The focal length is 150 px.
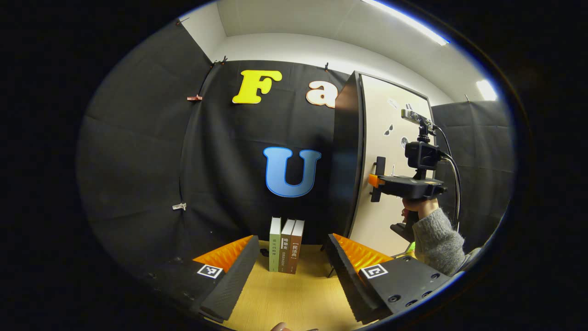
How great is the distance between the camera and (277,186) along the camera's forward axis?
859mm

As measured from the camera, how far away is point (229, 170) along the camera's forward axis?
0.795m

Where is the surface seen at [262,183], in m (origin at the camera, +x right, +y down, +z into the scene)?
(-0.175, 0.106, 0.844)

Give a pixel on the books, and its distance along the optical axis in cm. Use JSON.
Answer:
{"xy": [286, 246], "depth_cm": 49.0}

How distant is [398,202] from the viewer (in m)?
0.425

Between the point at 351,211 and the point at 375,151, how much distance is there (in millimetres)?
230

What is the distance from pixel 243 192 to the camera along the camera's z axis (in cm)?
82.0

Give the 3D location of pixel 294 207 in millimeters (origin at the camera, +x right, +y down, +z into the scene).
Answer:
(11, 280, 879)

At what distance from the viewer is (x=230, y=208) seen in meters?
0.817

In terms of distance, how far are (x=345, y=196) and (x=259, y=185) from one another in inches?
20.48

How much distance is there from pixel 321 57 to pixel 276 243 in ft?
4.869

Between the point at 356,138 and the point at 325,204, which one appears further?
the point at 325,204

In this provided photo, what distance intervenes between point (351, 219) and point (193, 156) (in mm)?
878

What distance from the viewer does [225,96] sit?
0.769 metres

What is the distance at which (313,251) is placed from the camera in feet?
2.307

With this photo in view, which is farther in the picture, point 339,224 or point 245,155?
point 245,155

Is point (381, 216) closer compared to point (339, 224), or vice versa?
point (381, 216)

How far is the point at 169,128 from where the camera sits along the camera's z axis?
1.785 feet
